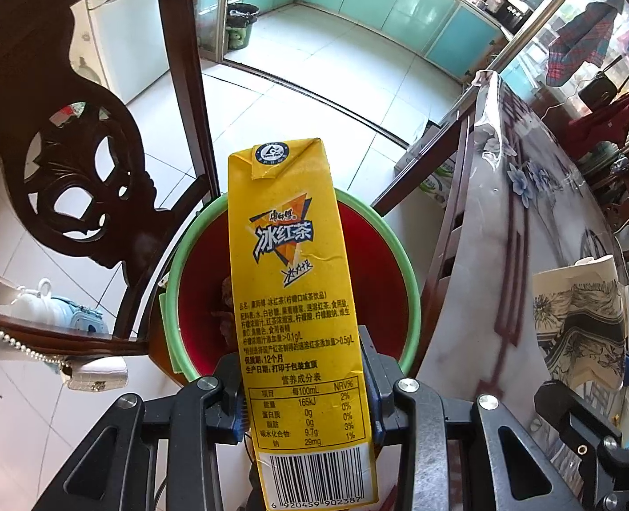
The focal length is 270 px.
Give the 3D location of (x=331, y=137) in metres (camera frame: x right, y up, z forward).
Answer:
(0.084, 0.554, 1.205)

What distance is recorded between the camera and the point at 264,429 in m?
0.068

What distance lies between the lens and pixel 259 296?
7.9cm

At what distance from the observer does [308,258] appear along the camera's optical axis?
0.267ft

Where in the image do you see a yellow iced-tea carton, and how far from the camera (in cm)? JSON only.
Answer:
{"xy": [292, 299], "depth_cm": 7.8}

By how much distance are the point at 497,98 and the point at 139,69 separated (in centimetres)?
146.9

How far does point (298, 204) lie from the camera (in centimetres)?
8.6

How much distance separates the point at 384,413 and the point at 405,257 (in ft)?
0.738

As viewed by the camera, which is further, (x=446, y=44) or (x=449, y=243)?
(x=446, y=44)

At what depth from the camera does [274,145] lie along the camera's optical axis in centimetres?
9.4

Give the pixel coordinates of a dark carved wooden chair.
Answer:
(83, 192)

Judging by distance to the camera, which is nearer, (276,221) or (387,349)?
(276,221)

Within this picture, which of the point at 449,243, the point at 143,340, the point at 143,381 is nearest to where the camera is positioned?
the point at 449,243

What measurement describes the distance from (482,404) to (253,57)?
5.906ft

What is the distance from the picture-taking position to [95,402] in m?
0.612

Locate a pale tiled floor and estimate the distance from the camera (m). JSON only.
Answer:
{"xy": [305, 77], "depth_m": 1.332}

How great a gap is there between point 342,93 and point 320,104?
0.668 feet

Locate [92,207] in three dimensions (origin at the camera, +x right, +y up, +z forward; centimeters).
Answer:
(-23.8, 5.4, 22.1)

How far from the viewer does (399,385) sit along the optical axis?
7.8 centimetres

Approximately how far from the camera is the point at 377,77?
151.6 cm
